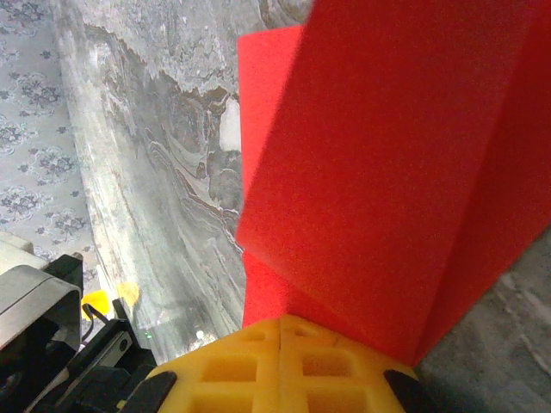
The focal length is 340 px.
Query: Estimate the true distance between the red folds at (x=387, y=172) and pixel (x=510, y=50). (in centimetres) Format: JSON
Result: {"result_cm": 2.3}
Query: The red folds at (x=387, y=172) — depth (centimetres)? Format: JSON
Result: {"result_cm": 5.7}
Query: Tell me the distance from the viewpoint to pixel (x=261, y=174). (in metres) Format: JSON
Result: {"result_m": 0.087}
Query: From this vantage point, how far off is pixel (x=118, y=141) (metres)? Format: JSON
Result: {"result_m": 0.253}
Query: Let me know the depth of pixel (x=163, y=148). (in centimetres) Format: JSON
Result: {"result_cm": 16.7}
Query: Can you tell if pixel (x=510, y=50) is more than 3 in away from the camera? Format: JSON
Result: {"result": false}
